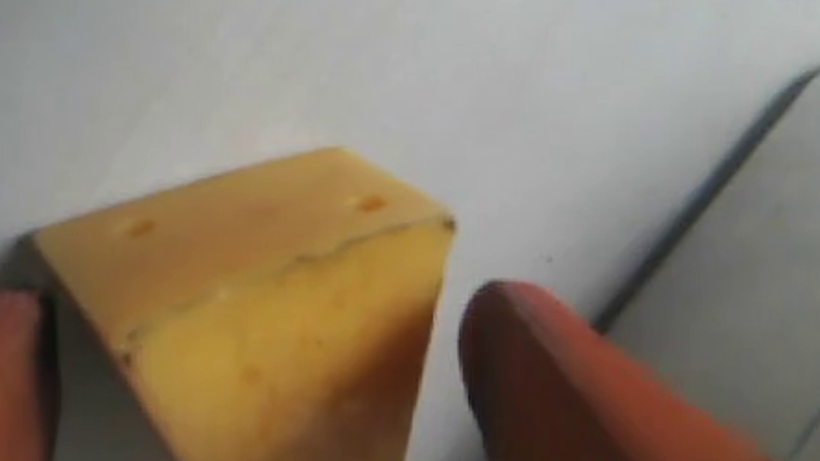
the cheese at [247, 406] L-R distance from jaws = 0.4 cm to the left
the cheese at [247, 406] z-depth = 10.8 cm
